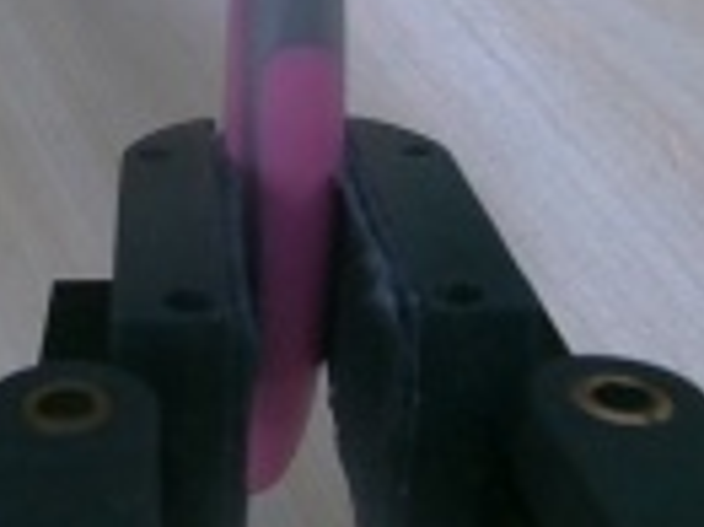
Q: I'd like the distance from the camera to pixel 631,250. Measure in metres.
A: 0.17 m, roughly.
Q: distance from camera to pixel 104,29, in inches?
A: The camera is 7 in from pixel 104,29.
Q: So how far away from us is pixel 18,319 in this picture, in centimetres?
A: It's about 18 cm away.
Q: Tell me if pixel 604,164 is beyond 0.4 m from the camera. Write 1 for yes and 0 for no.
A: 0
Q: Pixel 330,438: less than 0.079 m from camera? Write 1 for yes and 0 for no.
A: 0
